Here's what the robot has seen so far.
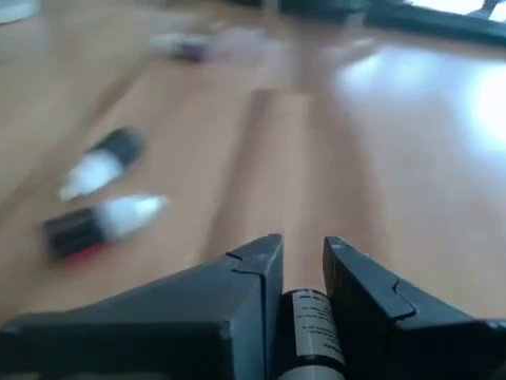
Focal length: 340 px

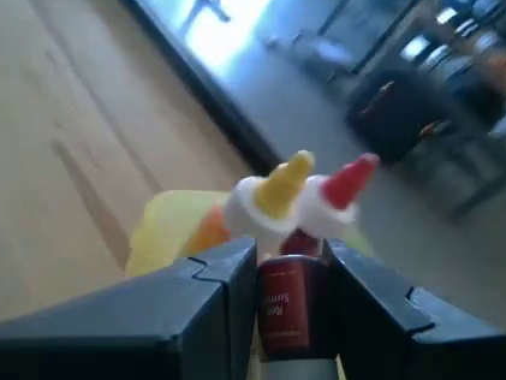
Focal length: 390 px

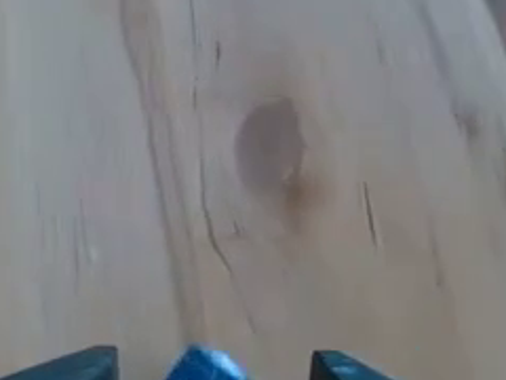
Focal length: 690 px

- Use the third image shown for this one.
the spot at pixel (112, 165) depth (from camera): 0.18 metres.
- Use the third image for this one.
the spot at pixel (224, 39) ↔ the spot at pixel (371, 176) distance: 0.06 metres.
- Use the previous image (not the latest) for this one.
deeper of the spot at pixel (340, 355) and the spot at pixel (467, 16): The spot at pixel (467, 16).
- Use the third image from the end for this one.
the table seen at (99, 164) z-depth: 0.18 metres.
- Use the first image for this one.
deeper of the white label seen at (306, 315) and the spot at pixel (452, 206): The spot at pixel (452, 206).
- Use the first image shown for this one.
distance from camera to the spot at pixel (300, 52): 0.38 metres.
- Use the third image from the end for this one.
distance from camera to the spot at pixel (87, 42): 0.34 metres.
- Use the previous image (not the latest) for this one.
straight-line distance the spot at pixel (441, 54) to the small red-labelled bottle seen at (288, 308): 3.03 metres.
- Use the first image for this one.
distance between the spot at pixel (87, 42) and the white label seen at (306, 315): 0.35 metres.
